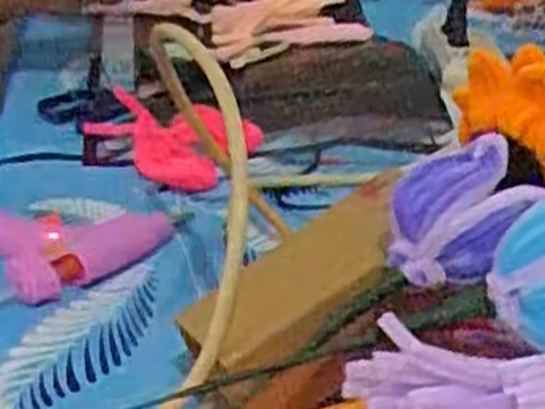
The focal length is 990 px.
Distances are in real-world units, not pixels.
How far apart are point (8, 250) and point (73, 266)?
5.7 cm

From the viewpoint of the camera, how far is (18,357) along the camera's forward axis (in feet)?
1.708

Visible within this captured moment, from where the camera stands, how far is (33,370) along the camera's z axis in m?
0.511

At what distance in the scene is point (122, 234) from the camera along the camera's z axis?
61.0cm

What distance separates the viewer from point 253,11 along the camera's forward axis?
95.1cm

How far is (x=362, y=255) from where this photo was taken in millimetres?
457

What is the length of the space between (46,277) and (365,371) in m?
0.271

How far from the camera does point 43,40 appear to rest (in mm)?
980

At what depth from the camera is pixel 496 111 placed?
50.5 cm

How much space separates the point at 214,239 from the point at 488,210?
0.264m

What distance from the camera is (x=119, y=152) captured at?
744 millimetres

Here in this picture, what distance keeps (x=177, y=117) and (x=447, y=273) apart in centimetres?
33.8

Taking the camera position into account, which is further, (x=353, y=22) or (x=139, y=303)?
(x=353, y=22)

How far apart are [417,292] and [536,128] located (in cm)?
13.2

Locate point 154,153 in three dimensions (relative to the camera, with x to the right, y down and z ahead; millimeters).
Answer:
(-86, -37, 718)

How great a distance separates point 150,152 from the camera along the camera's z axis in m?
0.720

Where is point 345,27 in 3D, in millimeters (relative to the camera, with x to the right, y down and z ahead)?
(74, -181, 1010)

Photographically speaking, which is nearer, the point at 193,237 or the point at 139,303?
the point at 139,303

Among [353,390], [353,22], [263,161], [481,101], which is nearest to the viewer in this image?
[353,390]

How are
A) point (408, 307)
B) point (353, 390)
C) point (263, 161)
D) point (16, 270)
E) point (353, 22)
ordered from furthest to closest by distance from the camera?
point (353, 22) > point (263, 161) > point (16, 270) > point (408, 307) > point (353, 390)

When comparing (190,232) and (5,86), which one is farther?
(5,86)

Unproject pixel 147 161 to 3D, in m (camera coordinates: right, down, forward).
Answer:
(-0.092, -0.031, 0.730)

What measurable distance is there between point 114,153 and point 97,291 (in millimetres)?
207
